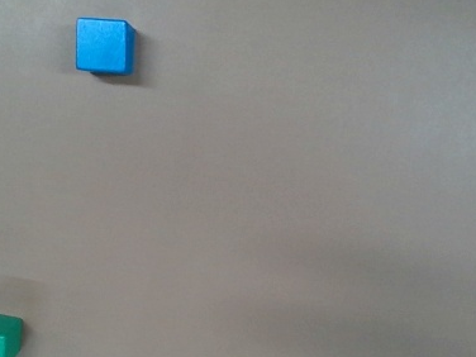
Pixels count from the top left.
I'm curious how wide the blue block at 104,52 is.
[A] 0.056 m [B] 0.112 m
Answer: A
